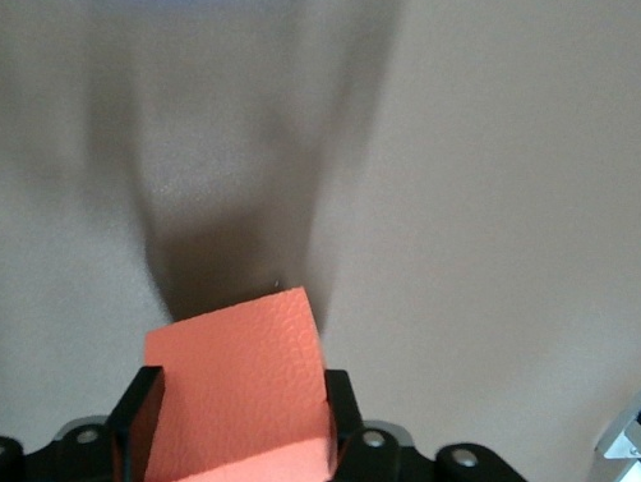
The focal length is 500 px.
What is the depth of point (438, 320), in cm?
22.5
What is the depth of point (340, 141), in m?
0.175
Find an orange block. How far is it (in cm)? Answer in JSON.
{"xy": [243, 443], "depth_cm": 12.8}
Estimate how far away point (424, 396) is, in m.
0.250
